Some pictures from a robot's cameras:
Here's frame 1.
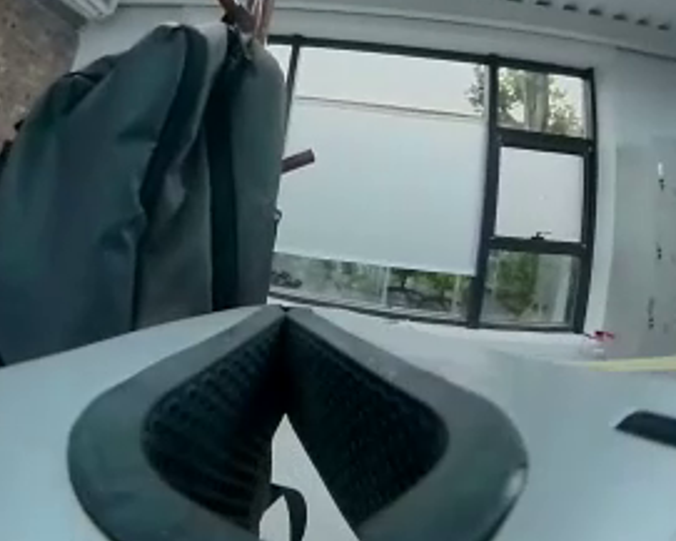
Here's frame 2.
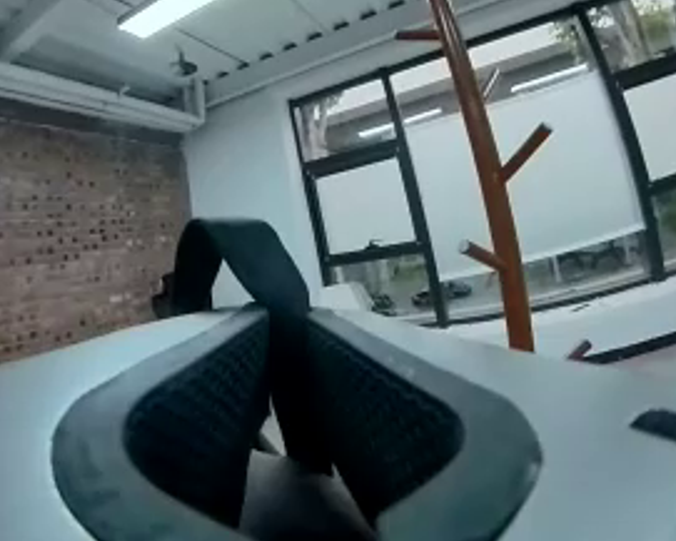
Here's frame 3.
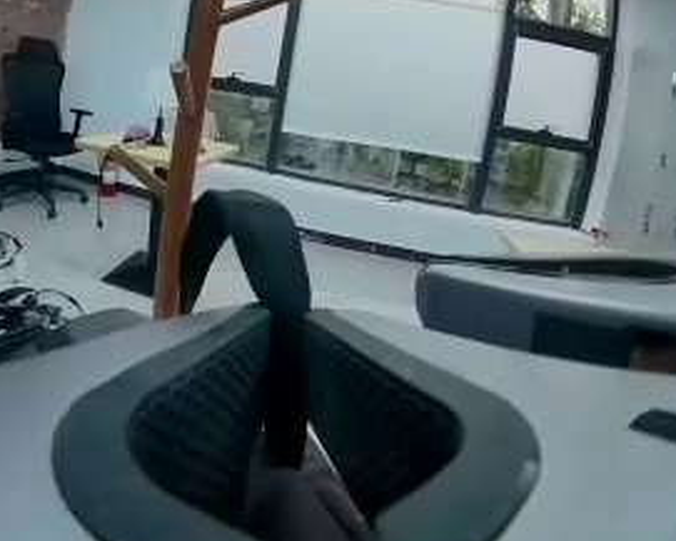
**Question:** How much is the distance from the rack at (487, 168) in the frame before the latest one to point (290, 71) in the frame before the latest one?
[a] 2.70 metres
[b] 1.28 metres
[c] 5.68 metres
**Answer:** [a] 2.70 metres

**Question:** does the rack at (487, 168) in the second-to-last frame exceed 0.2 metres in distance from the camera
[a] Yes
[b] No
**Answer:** [a] Yes

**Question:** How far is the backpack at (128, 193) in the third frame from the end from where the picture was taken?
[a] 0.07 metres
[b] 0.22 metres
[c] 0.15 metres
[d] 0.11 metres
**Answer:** [c] 0.15 metres

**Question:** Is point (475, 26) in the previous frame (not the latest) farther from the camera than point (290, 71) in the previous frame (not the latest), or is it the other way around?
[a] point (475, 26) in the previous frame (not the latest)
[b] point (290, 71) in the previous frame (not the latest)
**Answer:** [b] point (290, 71) in the previous frame (not the latest)

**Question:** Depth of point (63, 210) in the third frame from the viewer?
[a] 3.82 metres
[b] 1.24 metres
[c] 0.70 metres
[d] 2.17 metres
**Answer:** [d] 2.17 metres

